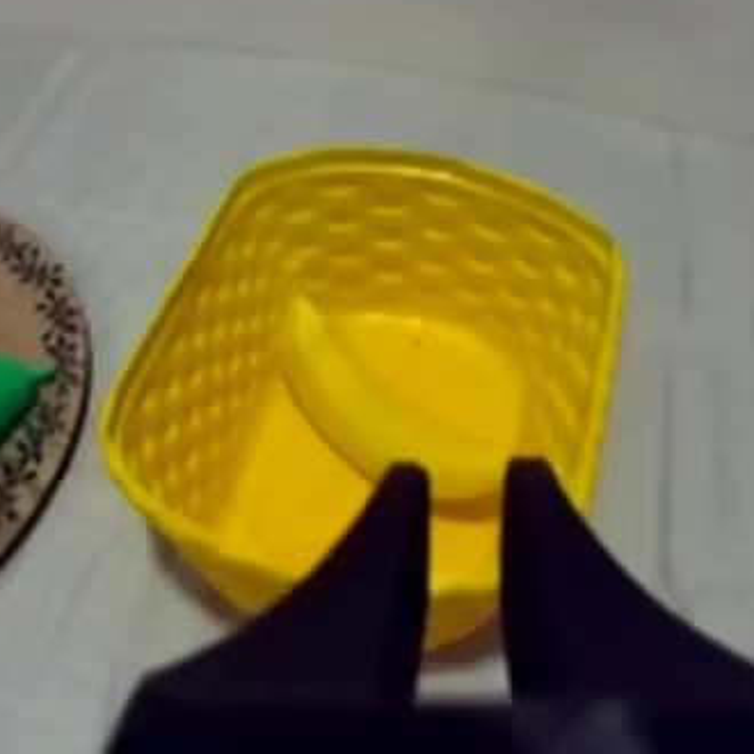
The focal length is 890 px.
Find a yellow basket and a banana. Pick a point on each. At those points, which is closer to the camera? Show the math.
Yellow basket: at (391, 234), depth ≈ 44.1 cm
Banana: at (371, 423), depth ≈ 39.8 cm
Depths: 39.8 < 44.1
Closer: banana
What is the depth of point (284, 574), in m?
0.27
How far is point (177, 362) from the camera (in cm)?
34.8
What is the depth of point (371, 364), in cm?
45.1
